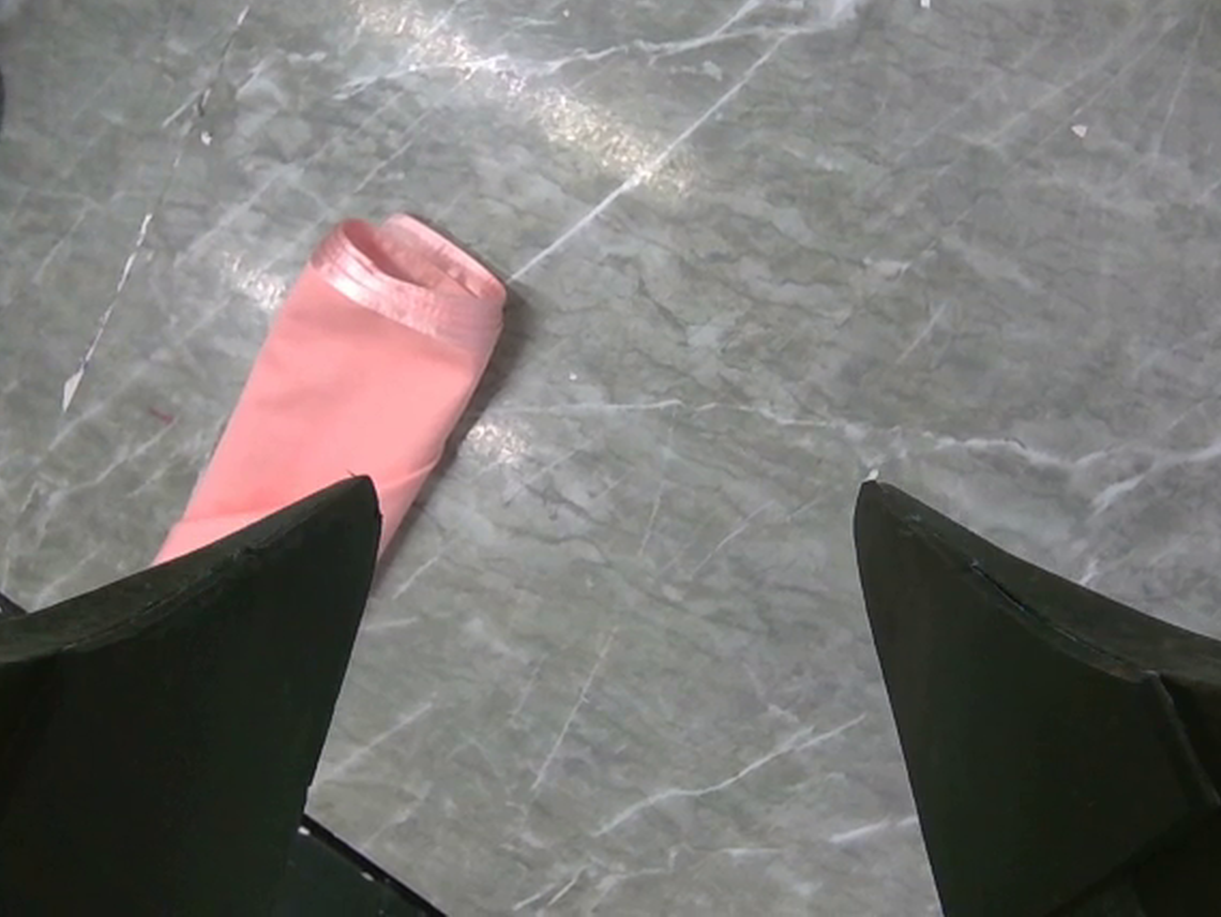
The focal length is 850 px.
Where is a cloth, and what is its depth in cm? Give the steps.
Pixel: (371, 365)
Endpoints: (252, 373), (434, 464)
Size in pixels = √((434 − 252)² + (464 − 373)²) = 203 px
Physical size ≈ 8.8 cm
Distance = focal length × physical size / size in pixels = 850 × 8.8 / 203 = 36.8 cm
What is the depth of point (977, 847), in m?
0.096
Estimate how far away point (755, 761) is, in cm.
35.7
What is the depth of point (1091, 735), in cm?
7.1
